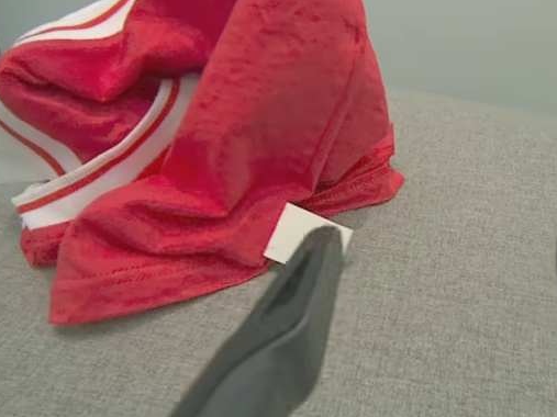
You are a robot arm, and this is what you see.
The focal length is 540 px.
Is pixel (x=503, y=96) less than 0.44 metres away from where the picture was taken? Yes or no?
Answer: No
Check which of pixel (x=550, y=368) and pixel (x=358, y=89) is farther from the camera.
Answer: Pixel (x=358, y=89)
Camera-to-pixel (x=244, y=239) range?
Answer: 0.240 metres
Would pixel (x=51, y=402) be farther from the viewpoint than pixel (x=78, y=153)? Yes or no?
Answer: No
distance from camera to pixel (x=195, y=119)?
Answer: 0.224 metres
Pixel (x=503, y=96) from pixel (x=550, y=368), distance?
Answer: 0.568 metres
